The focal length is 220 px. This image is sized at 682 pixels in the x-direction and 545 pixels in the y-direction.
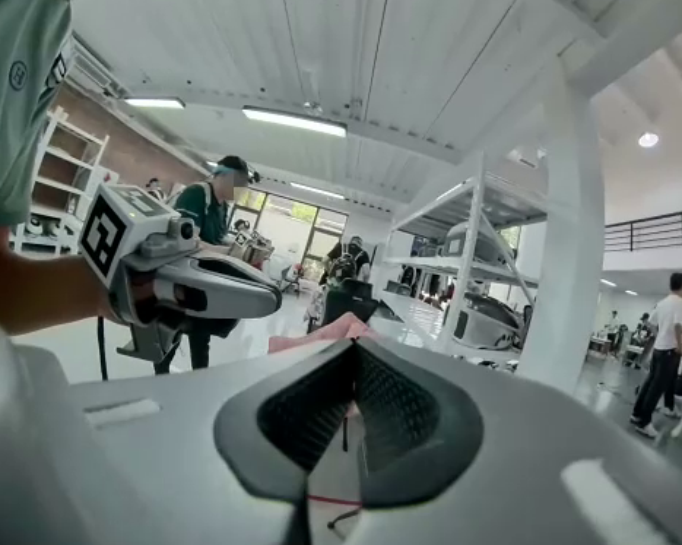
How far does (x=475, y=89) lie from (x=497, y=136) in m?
0.44

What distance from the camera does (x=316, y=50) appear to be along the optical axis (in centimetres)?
126.4

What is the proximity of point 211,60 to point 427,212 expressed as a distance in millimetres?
2705

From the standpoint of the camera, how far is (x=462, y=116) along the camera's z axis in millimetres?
1547

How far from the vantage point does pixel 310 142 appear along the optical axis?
2.92 metres

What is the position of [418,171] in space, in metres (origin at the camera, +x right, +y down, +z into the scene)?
(1.163, -1.500, 2.946)

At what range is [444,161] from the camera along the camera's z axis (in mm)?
2185

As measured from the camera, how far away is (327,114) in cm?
215.6

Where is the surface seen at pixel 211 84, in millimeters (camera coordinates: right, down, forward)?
(-1669, -2203, 1898)

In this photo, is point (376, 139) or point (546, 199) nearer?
point (546, 199)

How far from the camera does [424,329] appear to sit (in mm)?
1212

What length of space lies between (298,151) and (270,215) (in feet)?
6.35

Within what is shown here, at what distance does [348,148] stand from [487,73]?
6.854 ft

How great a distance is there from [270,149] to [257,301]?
410.4 centimetres

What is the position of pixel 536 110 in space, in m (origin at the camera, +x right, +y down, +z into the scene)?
(1.349, -1.068, 0.913)

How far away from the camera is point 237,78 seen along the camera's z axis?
5.751 feet

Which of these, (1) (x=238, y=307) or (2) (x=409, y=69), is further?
(2) (x=409, y=69)

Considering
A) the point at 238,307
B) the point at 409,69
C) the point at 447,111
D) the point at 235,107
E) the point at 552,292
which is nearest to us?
the point at 238,307

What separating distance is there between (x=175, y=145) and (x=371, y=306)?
4964 millimetres

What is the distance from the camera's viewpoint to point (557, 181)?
77.3cm

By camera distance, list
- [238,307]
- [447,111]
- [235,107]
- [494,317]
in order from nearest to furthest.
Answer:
[238,307] < [494,317] < [447,111] < [235,107]

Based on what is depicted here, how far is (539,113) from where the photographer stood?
91.2 cm

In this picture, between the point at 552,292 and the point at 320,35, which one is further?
the point at 320,35
